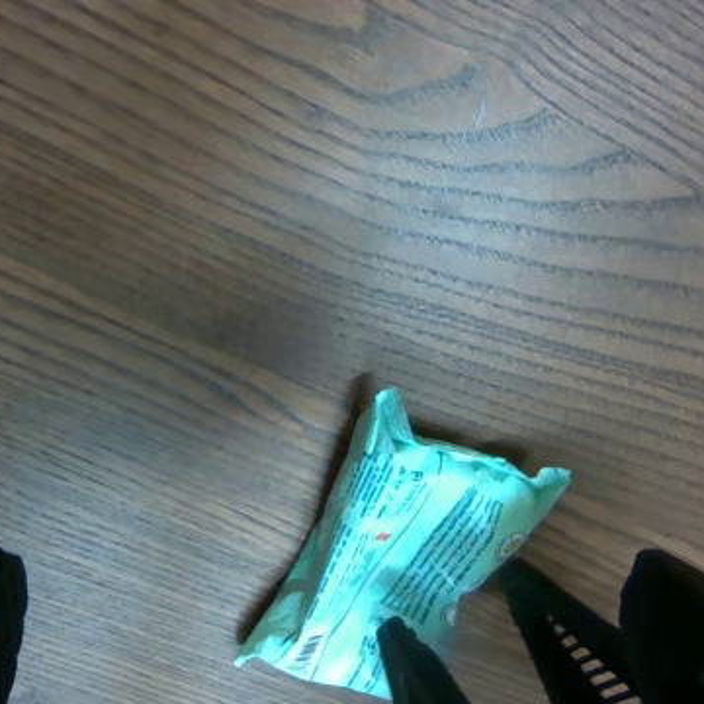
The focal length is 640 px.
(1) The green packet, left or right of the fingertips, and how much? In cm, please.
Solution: right: 4 cm
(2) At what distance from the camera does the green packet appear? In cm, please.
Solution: 21 cm
